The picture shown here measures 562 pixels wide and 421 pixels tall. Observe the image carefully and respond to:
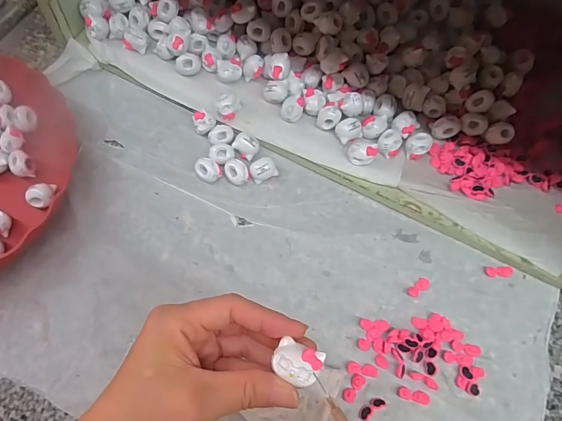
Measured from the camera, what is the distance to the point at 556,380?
34.8cm

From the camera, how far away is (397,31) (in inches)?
16.73

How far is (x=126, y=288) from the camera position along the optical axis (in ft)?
1.046

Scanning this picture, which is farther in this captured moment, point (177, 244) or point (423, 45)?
point (423, 45)

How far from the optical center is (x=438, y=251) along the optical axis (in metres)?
0.382

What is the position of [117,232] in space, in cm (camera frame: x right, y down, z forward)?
(-15.3, 2.0, 34.1)

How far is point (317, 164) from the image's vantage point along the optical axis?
395mm

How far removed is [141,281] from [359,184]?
0.227 m

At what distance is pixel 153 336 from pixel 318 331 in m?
0.175

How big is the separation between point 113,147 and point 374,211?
0.270 m

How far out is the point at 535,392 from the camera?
34.0 cm

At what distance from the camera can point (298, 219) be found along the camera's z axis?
0.374 metres

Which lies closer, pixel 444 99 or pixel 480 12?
pixel 444 99

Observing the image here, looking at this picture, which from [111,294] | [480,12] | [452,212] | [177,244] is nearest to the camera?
[111,294]

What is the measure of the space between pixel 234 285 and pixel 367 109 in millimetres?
224

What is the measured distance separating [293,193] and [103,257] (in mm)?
192

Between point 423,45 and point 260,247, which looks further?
point 423,45

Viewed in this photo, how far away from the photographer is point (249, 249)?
354 millimetres

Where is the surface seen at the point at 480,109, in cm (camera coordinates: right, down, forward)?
(19.6, -9.9, 41.3)

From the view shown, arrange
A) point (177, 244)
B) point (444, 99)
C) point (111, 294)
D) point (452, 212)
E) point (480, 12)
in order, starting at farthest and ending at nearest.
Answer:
1. point (480, 12)
2. point (444, 99)
3. point (452, 212)
4. point (177, 244)
5. point (111, 294)

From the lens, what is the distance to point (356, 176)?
38.8 cm

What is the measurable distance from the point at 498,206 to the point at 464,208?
35 mm

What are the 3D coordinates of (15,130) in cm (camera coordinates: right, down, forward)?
(-26.4, -8.0, 35.6)
